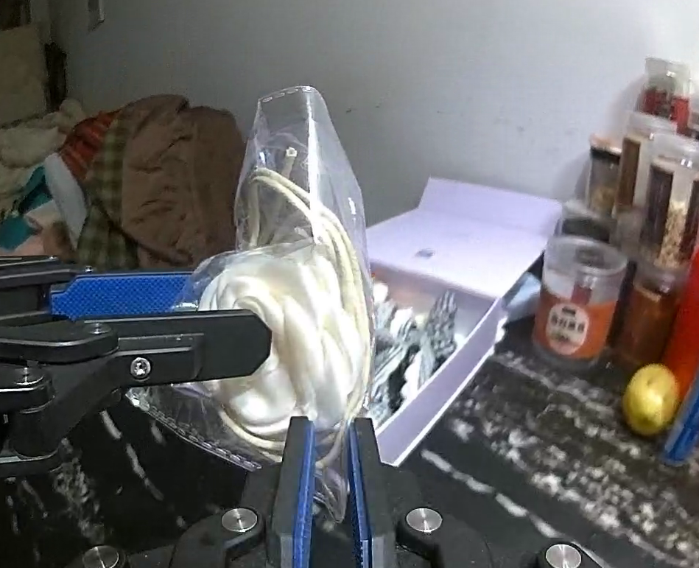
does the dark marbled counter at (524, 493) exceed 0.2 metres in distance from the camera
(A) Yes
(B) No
A
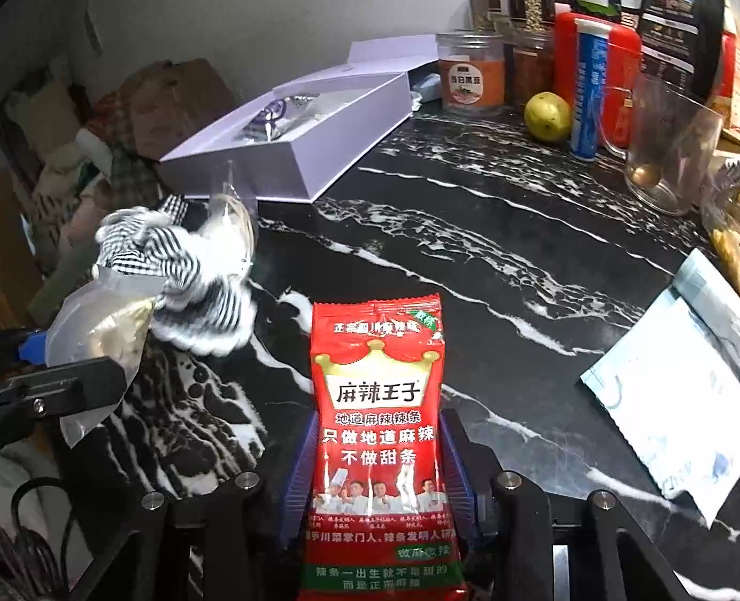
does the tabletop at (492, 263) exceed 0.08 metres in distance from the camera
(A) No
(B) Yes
B
